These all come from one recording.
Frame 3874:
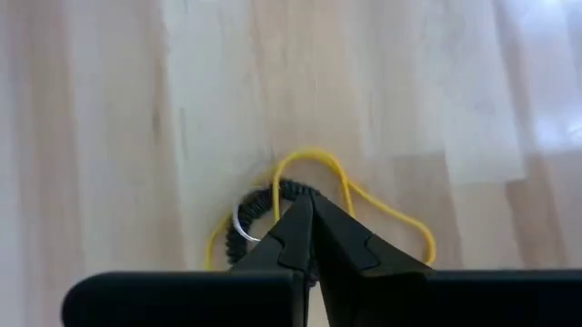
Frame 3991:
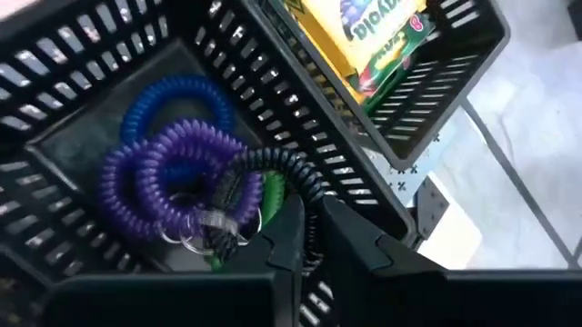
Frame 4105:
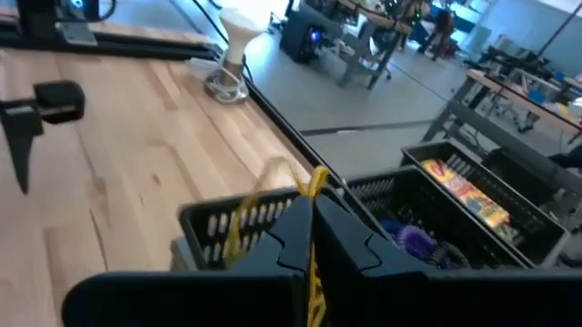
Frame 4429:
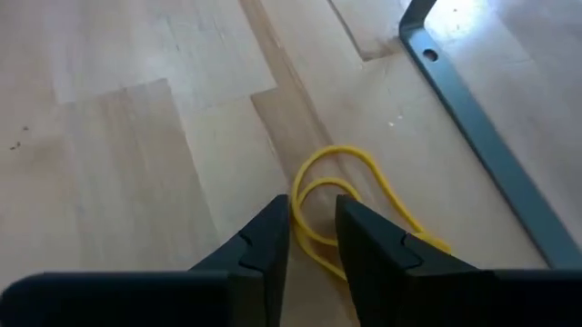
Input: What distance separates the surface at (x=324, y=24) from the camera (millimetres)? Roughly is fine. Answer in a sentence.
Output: The estimated depth of the surface at (x=324, y=24) from the camera is 165 mm.
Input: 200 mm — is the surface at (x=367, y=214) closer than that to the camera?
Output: Yes
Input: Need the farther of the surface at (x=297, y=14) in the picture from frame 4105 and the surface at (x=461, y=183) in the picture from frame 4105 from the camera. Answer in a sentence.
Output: Between the surface at (x=461, y=183) in the picture from frame 4105 and the surface at (x=297, y=14) in the picture from frame 4105, the one that lies farther from the camera is the surface at (x=297, y=14) in the picture from frame 4105.
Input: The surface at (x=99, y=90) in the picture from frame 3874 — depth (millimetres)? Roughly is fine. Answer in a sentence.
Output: The camera sees the surface at (x=99, y=90) in the picture from frame 3874 at a depth of 158 mm.
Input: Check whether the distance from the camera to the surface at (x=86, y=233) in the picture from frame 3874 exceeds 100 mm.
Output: Yes
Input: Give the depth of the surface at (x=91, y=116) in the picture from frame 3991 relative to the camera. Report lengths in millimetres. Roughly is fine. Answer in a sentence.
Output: The distance between the lens and the surface at (x=91, y=116) in the picture from frame 3991 is 141 mm.
